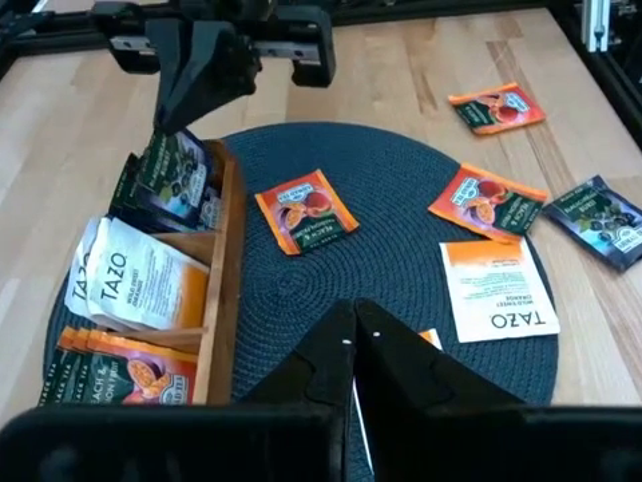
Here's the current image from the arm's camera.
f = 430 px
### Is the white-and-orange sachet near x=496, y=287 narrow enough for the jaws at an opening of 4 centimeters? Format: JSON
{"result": false}

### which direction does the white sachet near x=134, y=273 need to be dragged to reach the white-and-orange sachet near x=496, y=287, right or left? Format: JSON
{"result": "right"}

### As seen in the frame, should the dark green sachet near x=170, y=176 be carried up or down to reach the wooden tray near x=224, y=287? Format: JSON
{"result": "down"}

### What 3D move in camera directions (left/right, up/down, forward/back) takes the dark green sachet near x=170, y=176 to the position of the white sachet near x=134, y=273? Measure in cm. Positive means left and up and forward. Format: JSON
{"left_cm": 0.7, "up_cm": -7.2, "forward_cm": -5.0}

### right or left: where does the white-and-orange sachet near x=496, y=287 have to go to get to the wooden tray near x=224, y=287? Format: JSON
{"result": "left"}

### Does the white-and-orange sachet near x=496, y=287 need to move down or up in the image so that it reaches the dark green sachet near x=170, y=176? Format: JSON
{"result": "up"}

